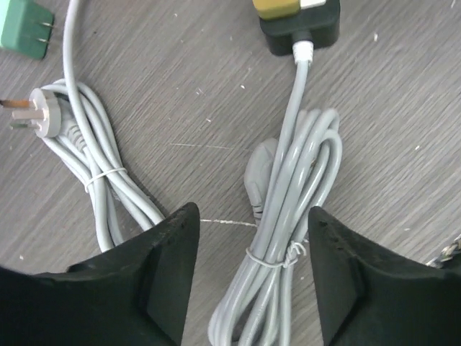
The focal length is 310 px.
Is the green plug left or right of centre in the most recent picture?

left

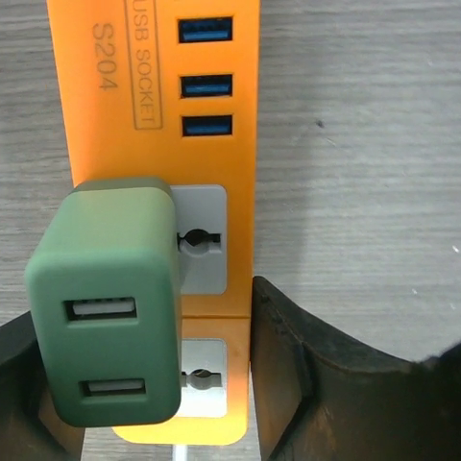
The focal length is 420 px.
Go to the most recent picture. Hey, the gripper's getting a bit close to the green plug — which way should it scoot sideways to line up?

left

